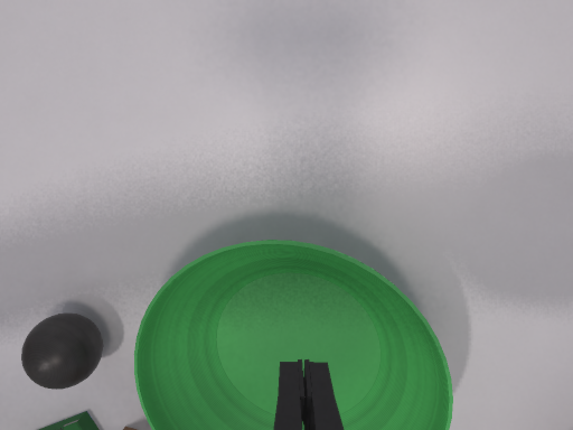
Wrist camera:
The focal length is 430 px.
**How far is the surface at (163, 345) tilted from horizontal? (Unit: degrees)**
55

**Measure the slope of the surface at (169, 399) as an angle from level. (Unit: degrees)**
57

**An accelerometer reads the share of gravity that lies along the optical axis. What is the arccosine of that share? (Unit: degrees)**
18

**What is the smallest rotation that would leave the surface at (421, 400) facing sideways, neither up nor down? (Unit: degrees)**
38

